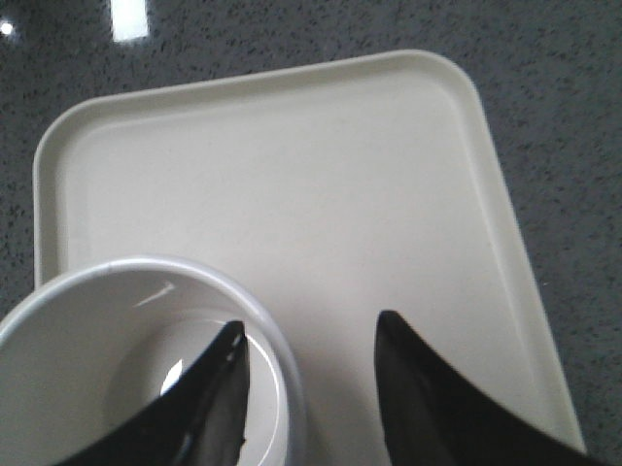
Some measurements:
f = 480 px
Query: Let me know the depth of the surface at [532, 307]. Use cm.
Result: 22.2
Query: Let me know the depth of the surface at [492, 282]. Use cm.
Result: 23.1
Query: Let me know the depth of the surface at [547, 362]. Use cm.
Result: 21.6
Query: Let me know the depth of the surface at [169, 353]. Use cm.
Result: 21.6
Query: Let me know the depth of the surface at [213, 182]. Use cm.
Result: 24.4
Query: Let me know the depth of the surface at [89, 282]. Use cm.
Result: 14.1
